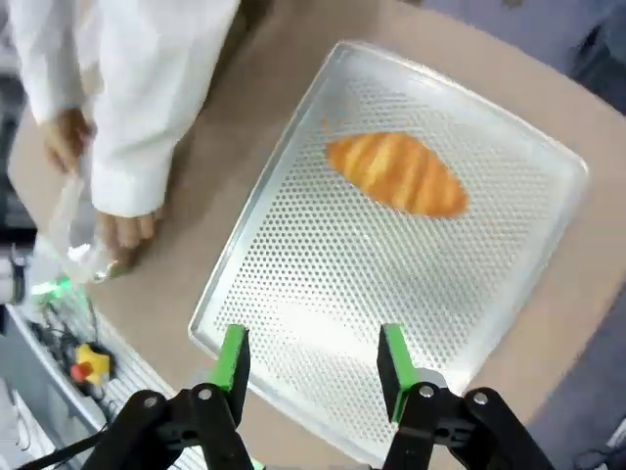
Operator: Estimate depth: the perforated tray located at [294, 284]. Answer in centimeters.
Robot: 39.2 centimeters
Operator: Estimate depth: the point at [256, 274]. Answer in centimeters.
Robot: 41.0 centimeters
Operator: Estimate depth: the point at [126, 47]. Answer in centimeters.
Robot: 22.9 centimeters
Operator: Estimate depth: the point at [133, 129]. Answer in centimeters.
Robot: 28.9 centimeters
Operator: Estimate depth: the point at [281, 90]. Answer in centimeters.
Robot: 39.7 centimeters
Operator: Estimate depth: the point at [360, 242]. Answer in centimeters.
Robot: 36.5 centimeters
